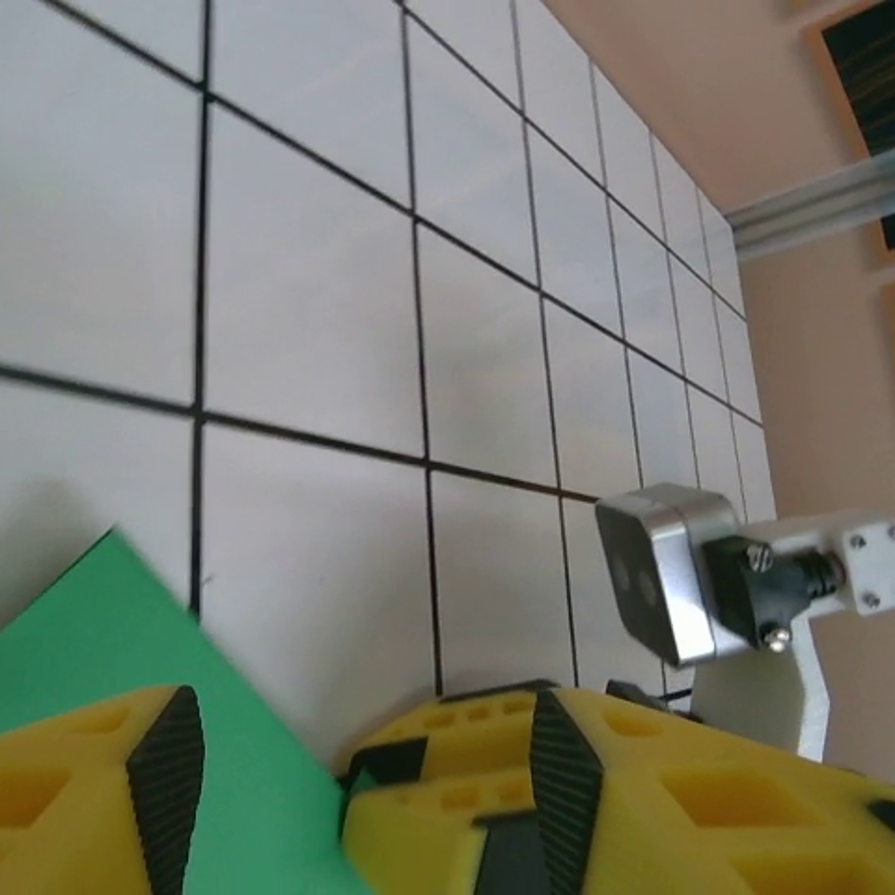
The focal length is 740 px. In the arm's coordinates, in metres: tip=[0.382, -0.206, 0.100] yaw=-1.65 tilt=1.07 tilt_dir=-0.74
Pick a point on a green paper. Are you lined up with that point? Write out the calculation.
Green paper: pixel (105, 634)
Where the gripper would land if lowered vertically: (47, 705)
Gap right in the image: about 0.012 m
Gap up in the image: about 0.014 m
Image right, in the arm's axes = (cos(yaw), sin(yaw)) = (cos(-1.65), sin(-1.65)) = (-0.079, -0.997)
Image up, in the arm's axes = (-sin(yaw), cos(yaw)) = (0.997, -0.079)
Move = gap right * image right + gap up * image up = 0.012 * (-0.079, -0.997) + 0.014 * (0.997, -0.079) = (0.013, -0.013) m
Goal = tip + move = (0.382, -0.206) + (0.013, -0.013) = (0.395, -0.219) m
Distance to move = sqrt(0.013^2 + (-0.013)^2) = 0.018 m
Lined up (within 0.02 m)? 0.018 < 0.02, so yes
